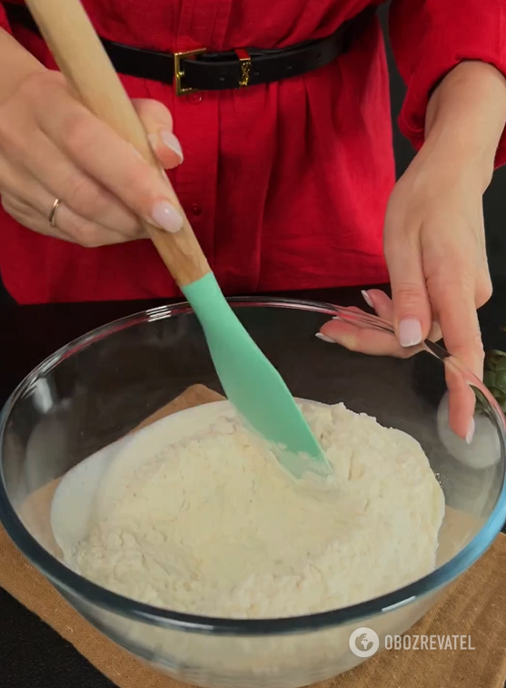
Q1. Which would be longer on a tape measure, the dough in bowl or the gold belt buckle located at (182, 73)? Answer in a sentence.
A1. The dough in bowl is the bigger object.

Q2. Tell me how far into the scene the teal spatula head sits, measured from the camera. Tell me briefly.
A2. Maybe 0.52 metres.

